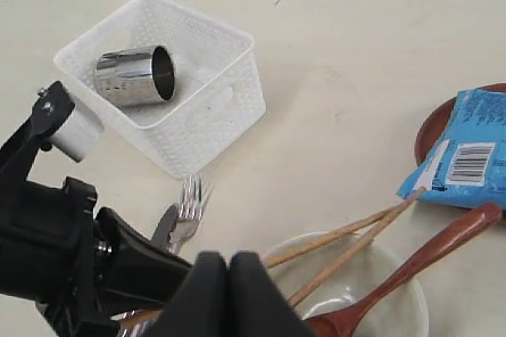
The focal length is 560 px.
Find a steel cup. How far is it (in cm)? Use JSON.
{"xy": [134, 79], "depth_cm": 61.8}
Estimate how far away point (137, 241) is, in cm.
33.3
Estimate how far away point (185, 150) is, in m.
0.535
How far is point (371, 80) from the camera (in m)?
0.578
